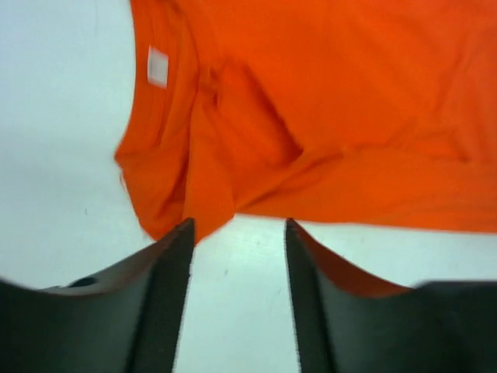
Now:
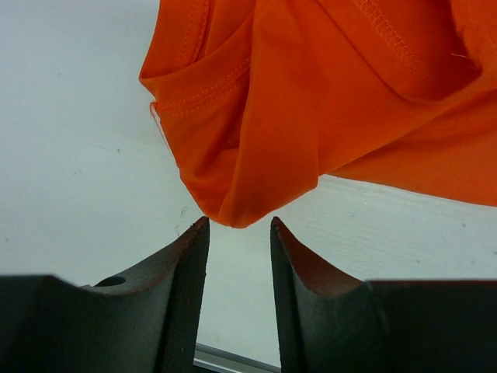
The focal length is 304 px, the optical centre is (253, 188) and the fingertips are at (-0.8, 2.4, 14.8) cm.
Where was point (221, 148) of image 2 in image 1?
[170, 200]
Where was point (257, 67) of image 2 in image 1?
[193, 150]
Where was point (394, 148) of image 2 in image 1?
[272, 194]
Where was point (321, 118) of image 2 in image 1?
[231, 181]
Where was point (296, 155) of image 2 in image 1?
[220, 199]
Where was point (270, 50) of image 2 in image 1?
[201, 141]
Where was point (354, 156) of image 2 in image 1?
[251, 199]
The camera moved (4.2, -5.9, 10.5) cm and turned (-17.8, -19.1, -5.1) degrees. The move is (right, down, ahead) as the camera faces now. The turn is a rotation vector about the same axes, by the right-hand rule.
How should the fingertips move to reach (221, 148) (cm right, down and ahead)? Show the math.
Match in image 1: (170, 200)
Lens distortion: small
Without the rotation = (170, 200) rotated by (17.8, 19.1, 5.1) degrees = (276, 101)
Parallax in x = 276 - 221 = 55 px
Pixels from centre = 276 - 253 = 23 px
Depth = (focal length × move right - pixels from centre × move ahead) / parallax = (304 × 4.2 - 23 × 10.5) / 55 = (1276.8 - 241.5) / 55 = 1035.3 / 55 = 18.8 cm
Right of the camera = (x - centre x) × depth / focal length = (221 - 253) × 18.8 / 304 = -2.0 cm
Down from the camera = (y - centre y) × depth / focal length = (148 - 188) × 18.8 / 304 = -2.5 cm
From the fingertips = (right, down, depth) - fingertips = (-2.0, -2.5, 18.8) - (-0.8, 2.4, 14.8) = (-1.2, -4.9, 4.0) cm
Between the fingers? no
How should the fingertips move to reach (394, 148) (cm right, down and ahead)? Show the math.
Match in image 1: (272, 194)
Lens distortion: small
Without the rotation = (272, 194) rotated by (17.8, 19.1, 5.1) degrees = (388, 99)
Parallax in y = 99 - 148 = -49 px
Pixels from centre = 99 - 188 = -89 px
Depth = (focal length × move down - pixels from centre × move ahead) / parallax = (304 × (-5.9) - (-89) × 10.5) / (-49) = (-1793.6 - (-934.5)) / (-49) = -859.1 / (-49) = 17.5 cm
Right of the camera = (x - centre x) × depth / focal length = (394 - 253) × 17.5 / 304 = 8.1 cm
Down from the camera = (y - centre y) × depth / focal length = (148 - 188) × 17.5 / 304 = -2.3 cm
From the fingertips = (right, down, depth) - fingertips = (8.1, -2.3, 17.5) - (-0.8, 2.4, 14.8) = (8.9, -4.7, 2.7) cm
Between the fingers? no
